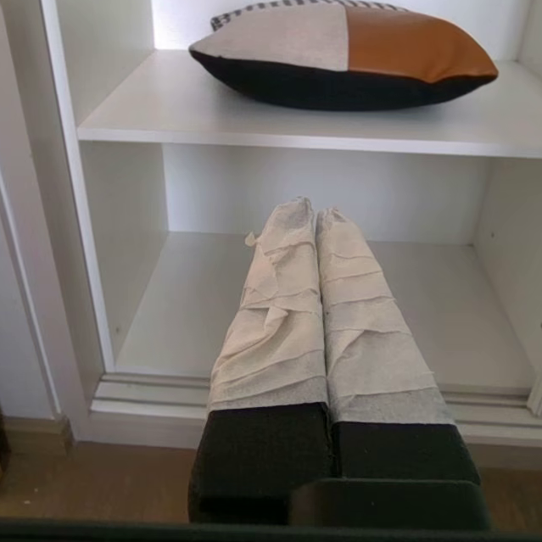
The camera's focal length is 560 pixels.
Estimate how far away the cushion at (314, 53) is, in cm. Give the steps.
True size ~ 38.2 cm
Edge pixels: (189, 49), (491, 60)
Size in the image = sqrt((491 - 189)**2 + (60 - 49)**2) = 302 px
Distance from the camera = focal length * true size / size in the image = 560 * 38.2 / 302 = 70.8 cm
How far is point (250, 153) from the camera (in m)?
1.162
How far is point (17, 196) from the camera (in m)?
0.634
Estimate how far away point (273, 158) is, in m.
1.166
